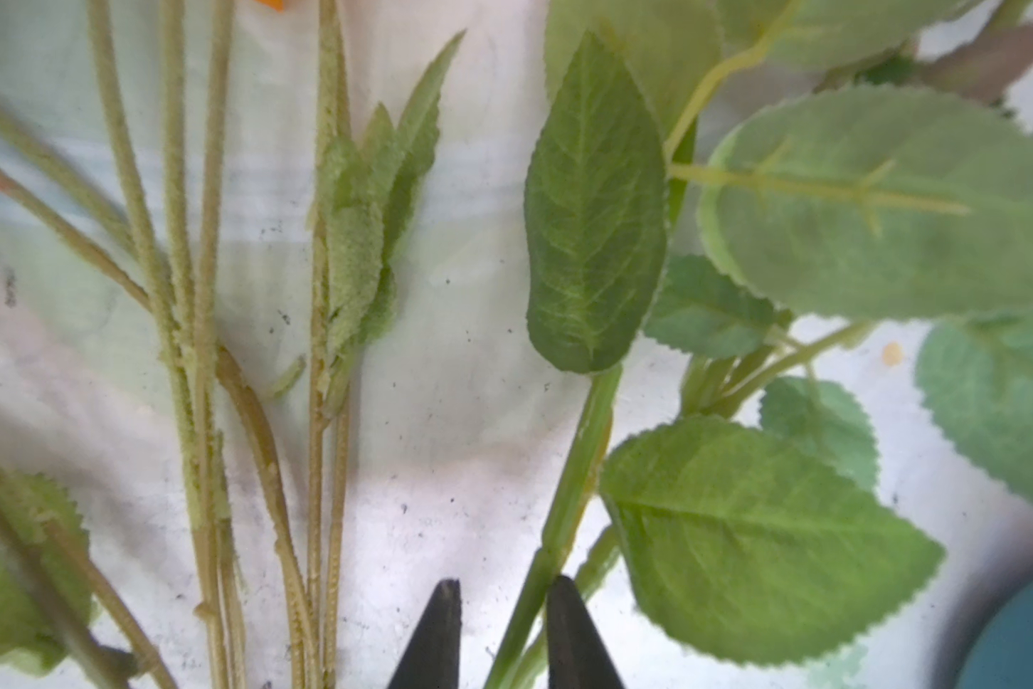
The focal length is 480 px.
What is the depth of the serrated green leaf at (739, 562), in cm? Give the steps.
Physical span ≈ 3.4 cm
Edge pixels: (686, 643), (809, 457)
Span in pixels = √((809 − 686)² + (643 − 457)²) = 223 px
Distance from the camera = focal length × physical span ÷ span in pixels = 480 × 3.4 ÷ 223 = 7.3 cm
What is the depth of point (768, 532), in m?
0.07
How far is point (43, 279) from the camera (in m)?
0.11
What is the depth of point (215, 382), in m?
0.11
